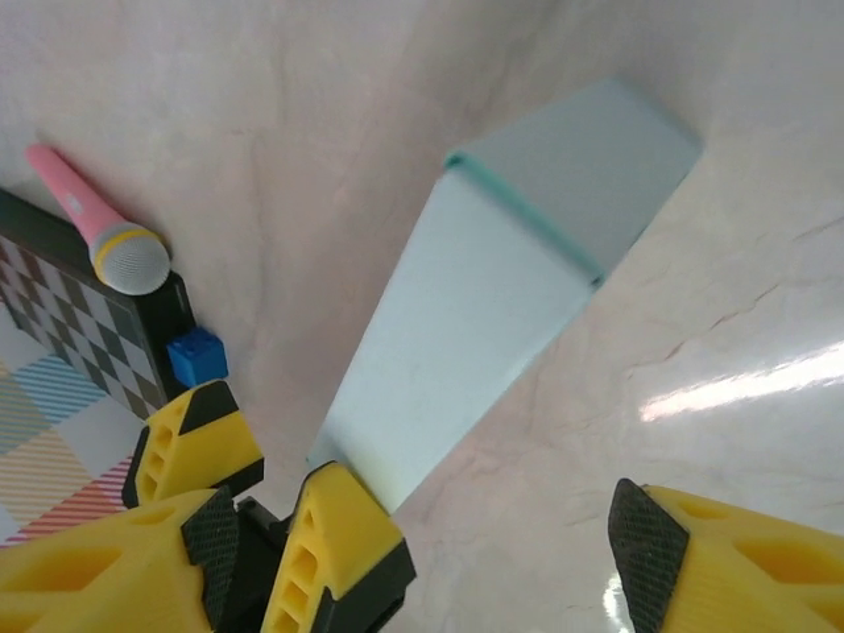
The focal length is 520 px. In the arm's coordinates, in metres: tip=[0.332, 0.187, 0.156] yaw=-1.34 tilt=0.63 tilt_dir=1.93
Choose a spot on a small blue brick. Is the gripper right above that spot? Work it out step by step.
Small blue brick: at (198, 352)
Spot straight below the gripper: (647, 248)
Gap right in the picture ≈ -0.313 m
Gap up in the picture ≈ -0.157 m
Picture right, in the arm's axes = (cos(yaw), sin(yaw)) = (cos(-1.34), sin(-1.34)) = (0.229, -0.973)
Picture up, in the arm's axes = (-sin(yaw), cos(yaw)) = (0.973, 0.229)
Move = gap right × picture right + gap up × picture up = -0.313 × (0.229, -0.973) + (-0.157) × (0.973, 0.229) = (-0.224, 0.269) m
New position = tip + move = (0.332, 0.187) + (-0.224, 0.269) = (0.108, 0.456) m
Distance to move = √((-0.224)² + 0.269²) = 0.350 m
Lined up (within 0.02 m)? 0.350 ≥ 0.02, so no
